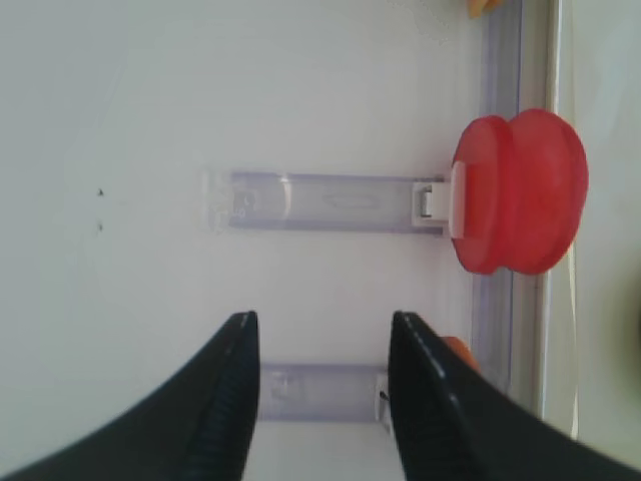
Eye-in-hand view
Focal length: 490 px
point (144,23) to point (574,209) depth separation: 0.074 m
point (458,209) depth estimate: 0.250 m
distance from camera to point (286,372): 0.298 m
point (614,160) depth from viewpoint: 0.303 m
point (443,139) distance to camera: 0.301 m
